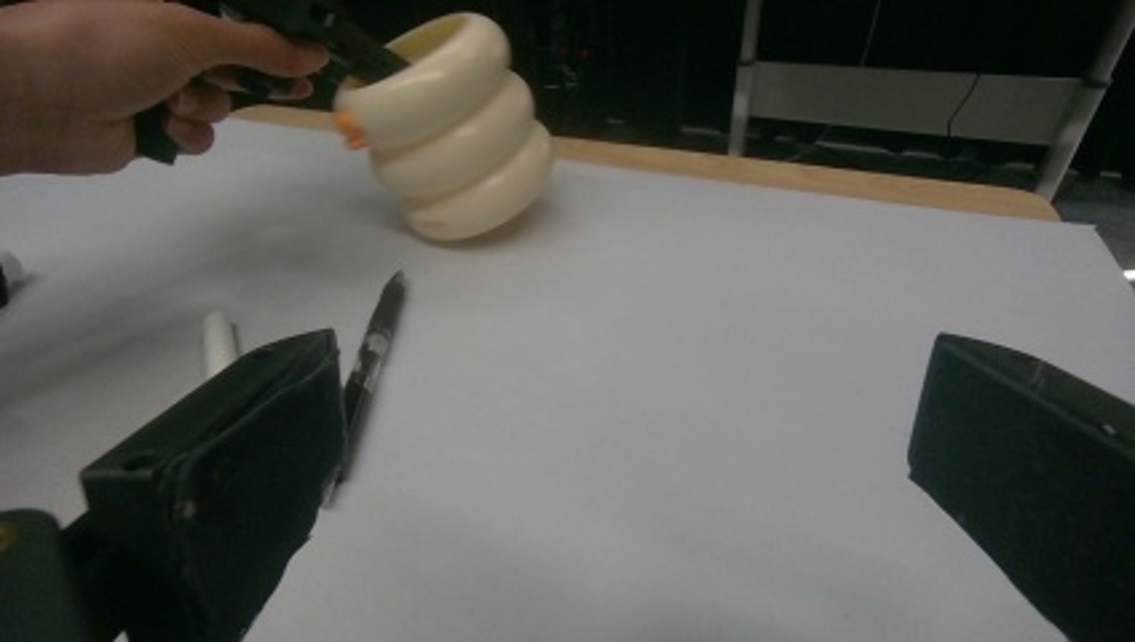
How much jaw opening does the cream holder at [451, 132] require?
9.6 centimetres
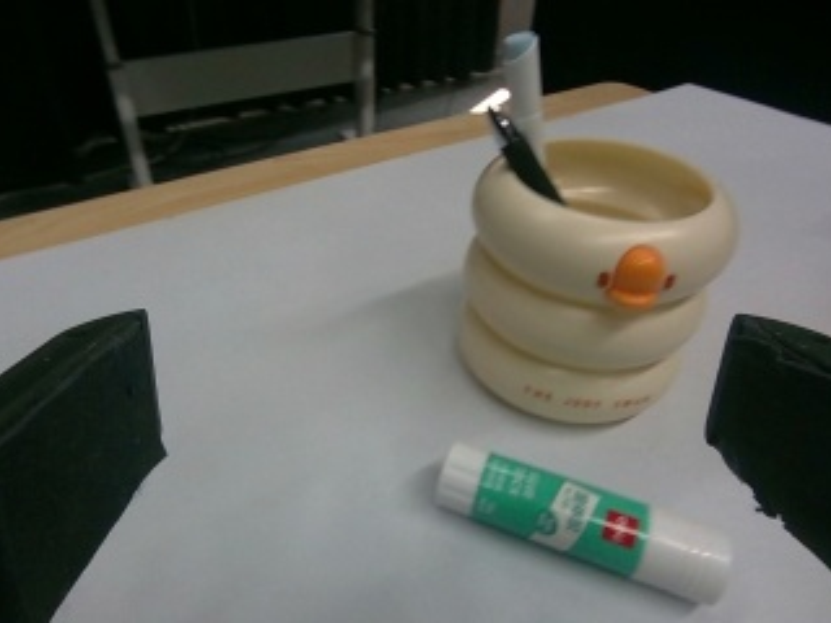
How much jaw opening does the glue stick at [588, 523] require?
2.4 centimetres
